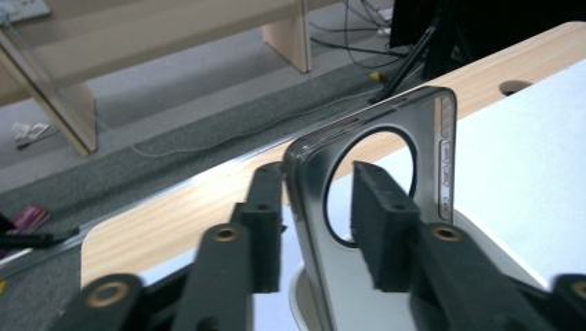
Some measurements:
[request] how far is the silver phone case at pixel [376, 146] from pixel [408, 71] in real life
Roughly is fine. Write numbers in words.
[reply] One hundred eighteen centimetres
[request] what is distance of the silver phone case at pixel [376, 146] to the camera
Roughly is fine. Write numbers in words.
[reply] Thirty-five centimetres
[request] Depth reading at pixel [11, 168]? Roughly is fine. Write numbers in words.
[reply] One hundred forty-five centimetres
[request] How much is the distance from pixel [556, 308] to pixel [437, 18]? Roughly is fine. Write numbers in words.
[reply] One hundred forty-nine centimetres
[request] What is the distance between the camera and pixel [556, 308]? Roughly is fine. Write numbers in words.
[reply] Six centimetres
[request] Estimate the distance from the camera to pixel [377, 82]. Roughly is fine. Write numbers in words.
[reply] One hundred fifty-eight centimetres
[request] So how far is pixel [11, 168] from pixel [377, 82]? Roughly is fine. Write numbers in words.
[reply] One hundred eighty-eight centimetres
[request] How far from the camera would you say pixel [437, 18] is? Roughly is fine. Write numbers in words.
[reply] One hundred twenty-seven centimetres
